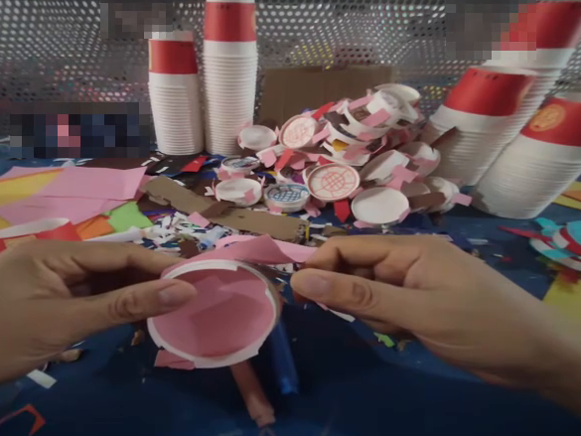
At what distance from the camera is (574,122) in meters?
0.33

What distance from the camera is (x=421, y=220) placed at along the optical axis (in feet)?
1.20

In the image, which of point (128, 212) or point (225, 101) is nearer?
point (128, 212)

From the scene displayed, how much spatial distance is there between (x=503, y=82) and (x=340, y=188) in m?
0.18

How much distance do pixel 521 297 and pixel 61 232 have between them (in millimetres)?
274

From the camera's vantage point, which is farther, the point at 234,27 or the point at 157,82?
the point at 157,82

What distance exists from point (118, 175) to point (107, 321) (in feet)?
0.99

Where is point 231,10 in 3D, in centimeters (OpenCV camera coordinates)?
(-6.6, -29.8, 34.6)

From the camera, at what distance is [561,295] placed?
29.9 centimetres

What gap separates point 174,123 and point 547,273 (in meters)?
0.47

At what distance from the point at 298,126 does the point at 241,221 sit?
17.2cm

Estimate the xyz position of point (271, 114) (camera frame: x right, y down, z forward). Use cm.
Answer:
(-3.1, -20.1, 47.6)

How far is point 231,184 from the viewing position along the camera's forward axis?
37.4 centimetres

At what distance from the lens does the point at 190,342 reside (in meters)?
0.17

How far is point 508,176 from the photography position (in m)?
0.38

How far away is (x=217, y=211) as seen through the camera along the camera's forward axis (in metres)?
0.34

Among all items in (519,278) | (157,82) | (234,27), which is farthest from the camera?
(157,82)

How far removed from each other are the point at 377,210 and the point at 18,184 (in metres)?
0.40

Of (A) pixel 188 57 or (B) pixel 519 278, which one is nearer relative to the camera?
(B) pixel 519 278

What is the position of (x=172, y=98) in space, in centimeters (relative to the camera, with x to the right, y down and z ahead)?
(-15.7, -21.1, 40.8)

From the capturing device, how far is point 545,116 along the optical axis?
0.34 m

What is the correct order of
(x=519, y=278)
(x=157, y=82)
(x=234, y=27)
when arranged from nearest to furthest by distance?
(x=519, y=278) < (x=234, y=27) < (x=157, y=82)

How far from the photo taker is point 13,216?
28.4 cm
